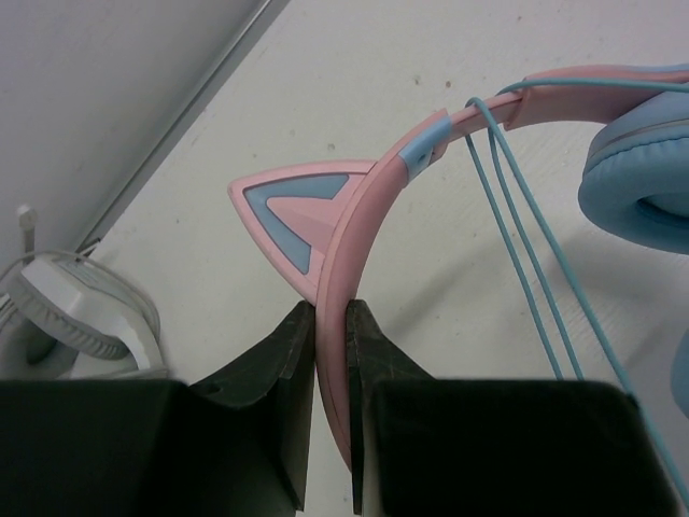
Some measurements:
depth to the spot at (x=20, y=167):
17.0 in
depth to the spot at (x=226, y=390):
2.9 in
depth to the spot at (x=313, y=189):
5.7 in
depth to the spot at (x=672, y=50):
10.8 in
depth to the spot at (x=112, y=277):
15.5 in
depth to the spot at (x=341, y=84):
14.9 in
